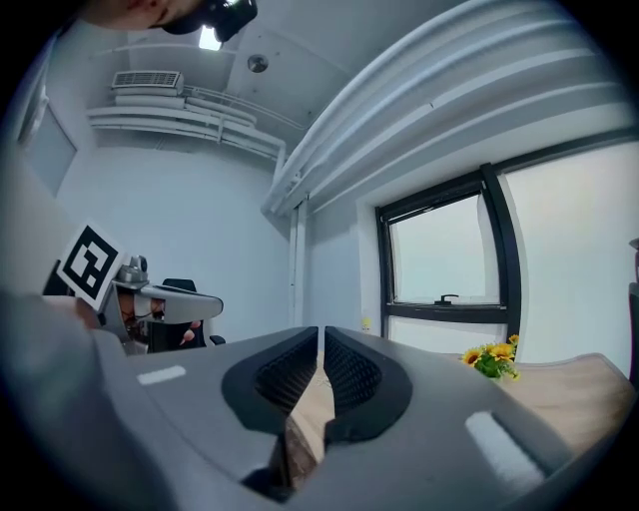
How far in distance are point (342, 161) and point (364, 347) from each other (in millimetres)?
1149

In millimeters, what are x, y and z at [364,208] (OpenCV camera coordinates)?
(364, -367, 1233)

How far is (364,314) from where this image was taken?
99.4 cm

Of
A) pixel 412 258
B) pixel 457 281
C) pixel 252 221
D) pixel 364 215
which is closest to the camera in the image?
pixel 457 281

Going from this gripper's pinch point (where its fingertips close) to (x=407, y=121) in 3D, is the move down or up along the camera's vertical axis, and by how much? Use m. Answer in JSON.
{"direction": "up", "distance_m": 0.835}

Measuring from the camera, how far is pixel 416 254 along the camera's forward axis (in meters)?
1.06

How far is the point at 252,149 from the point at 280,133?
51.9 centimetres

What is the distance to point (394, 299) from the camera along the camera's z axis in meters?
1.14

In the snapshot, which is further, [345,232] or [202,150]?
[202,150]

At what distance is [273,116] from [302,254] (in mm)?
1737

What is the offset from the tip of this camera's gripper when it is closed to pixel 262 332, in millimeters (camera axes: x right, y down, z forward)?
(-692, 901, 1455)

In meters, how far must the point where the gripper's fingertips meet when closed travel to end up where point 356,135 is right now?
1.03

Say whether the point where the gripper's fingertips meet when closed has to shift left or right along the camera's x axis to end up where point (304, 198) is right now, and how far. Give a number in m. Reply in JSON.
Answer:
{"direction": "left", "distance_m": 0.179}

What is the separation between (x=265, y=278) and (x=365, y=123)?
1.75 meters

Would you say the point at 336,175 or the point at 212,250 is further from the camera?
the point at 212,250

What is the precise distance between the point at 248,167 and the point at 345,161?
1533 mm

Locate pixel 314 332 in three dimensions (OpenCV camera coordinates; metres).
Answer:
(-0.006, 0.056, 0.095)

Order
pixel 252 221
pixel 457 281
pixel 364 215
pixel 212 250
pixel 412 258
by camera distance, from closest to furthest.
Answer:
pixel 457 281 < pixel 412 258 < pixel 364 215 < pixel 212 250 < pixel 252 221

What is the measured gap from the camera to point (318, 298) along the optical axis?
4.996 ft

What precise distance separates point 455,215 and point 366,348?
1.19 m

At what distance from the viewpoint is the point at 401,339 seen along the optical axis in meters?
1.03

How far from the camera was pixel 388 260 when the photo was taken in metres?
1.19

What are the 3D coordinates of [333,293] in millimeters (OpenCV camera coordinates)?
(106, 386, 1321)

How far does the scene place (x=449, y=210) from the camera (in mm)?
845

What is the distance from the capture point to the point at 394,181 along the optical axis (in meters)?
0.91

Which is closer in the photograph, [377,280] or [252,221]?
[377,280]

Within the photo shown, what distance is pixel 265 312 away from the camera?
163.5 cm
